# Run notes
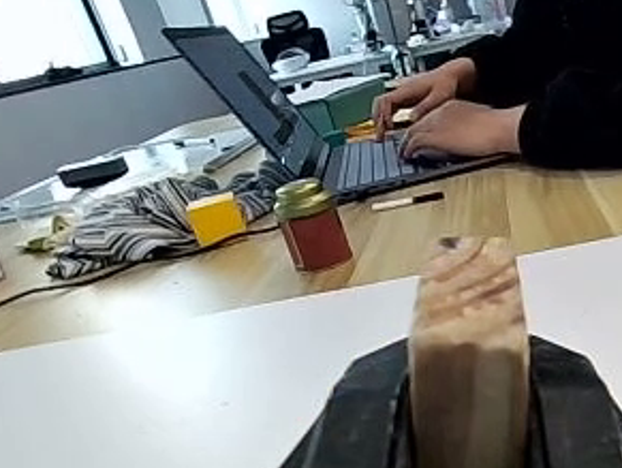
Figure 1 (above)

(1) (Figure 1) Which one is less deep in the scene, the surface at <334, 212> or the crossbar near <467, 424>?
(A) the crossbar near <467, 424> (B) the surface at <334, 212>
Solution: (A)
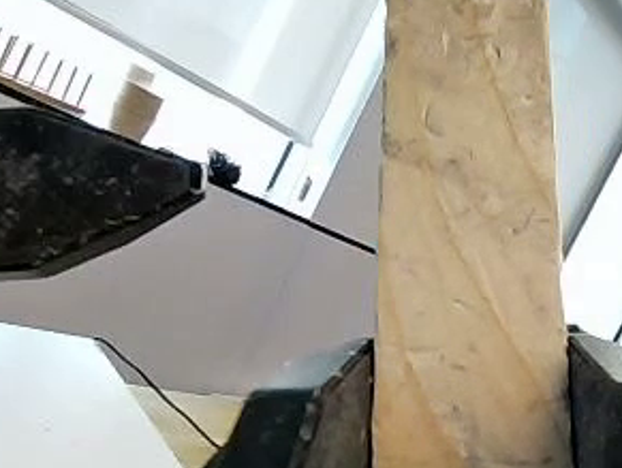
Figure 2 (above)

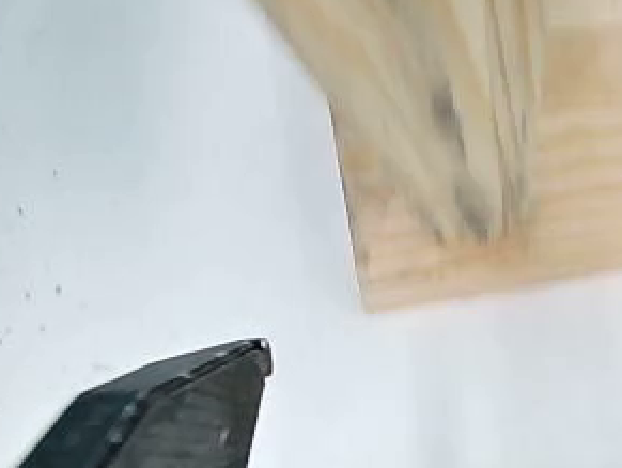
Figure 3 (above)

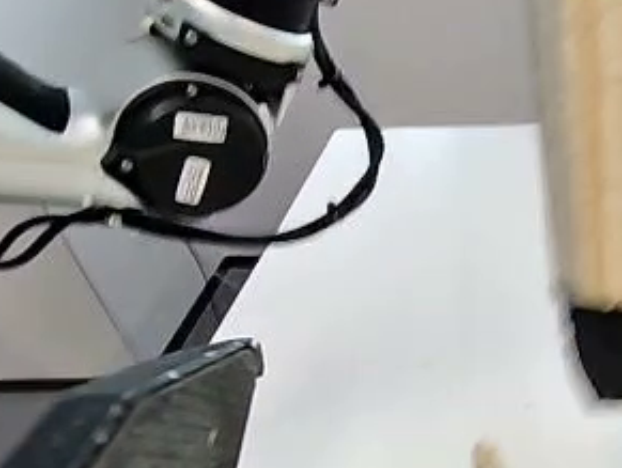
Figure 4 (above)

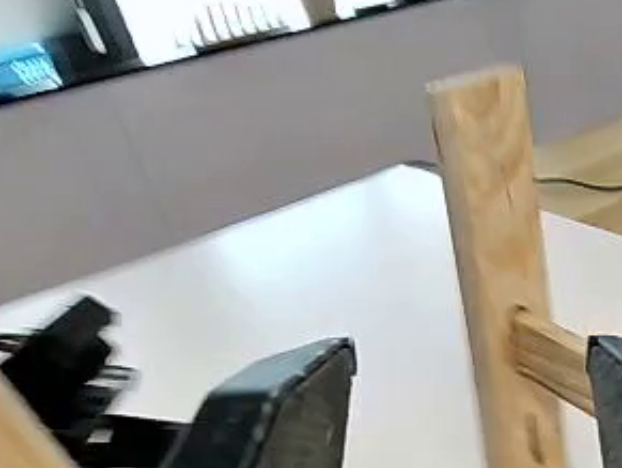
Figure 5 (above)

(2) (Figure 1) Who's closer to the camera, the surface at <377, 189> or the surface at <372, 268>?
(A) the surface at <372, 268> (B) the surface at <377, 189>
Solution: (A)
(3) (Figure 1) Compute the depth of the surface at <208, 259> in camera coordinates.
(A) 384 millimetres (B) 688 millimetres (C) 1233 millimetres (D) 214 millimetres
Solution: (B)
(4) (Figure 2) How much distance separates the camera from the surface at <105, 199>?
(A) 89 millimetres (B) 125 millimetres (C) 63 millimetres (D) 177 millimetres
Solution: (B)
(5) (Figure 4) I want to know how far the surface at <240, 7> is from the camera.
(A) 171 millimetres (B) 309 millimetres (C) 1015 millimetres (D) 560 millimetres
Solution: (B)
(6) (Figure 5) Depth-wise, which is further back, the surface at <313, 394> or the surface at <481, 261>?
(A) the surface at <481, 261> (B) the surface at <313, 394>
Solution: (A)
